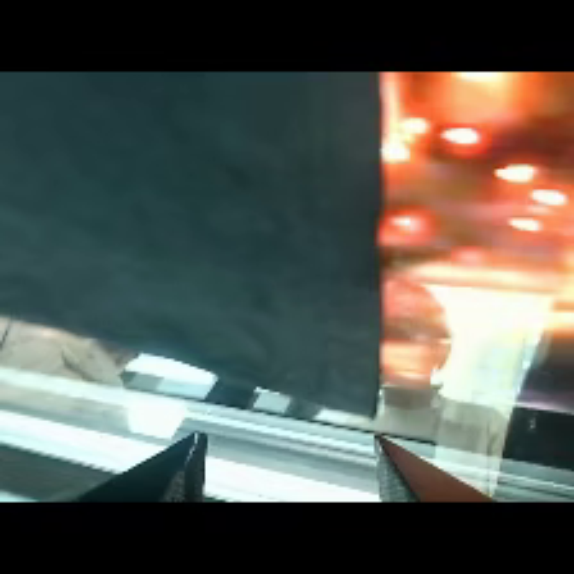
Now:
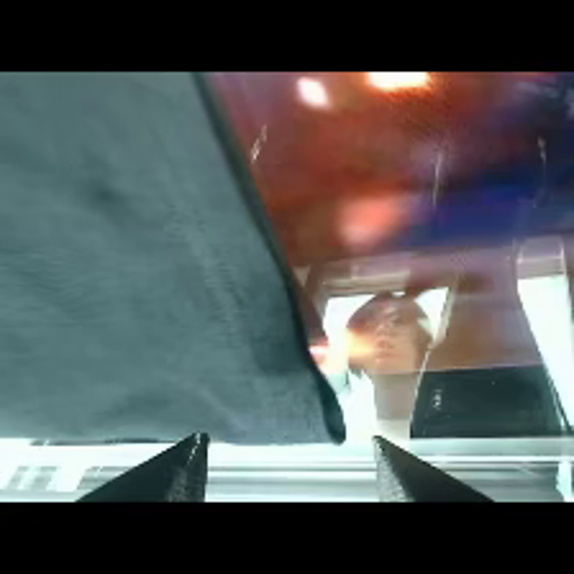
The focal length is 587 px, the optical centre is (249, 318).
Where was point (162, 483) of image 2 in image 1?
on the gripper
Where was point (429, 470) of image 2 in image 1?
on the gripper
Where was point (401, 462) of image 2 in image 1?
on the gripper
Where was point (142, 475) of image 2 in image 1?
on the gripper
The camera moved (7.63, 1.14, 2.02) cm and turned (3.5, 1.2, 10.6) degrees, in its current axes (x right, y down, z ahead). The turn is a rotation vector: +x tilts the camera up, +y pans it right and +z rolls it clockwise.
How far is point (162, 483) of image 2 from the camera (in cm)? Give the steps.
Match in image 1: it moves with the camera, so can't triangulate
Depth ≈ 15.1 cm
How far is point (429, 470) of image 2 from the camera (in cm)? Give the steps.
Match in image 1: it moves with the camera, so can't triangulate
Depth ≈ 15.9 cm
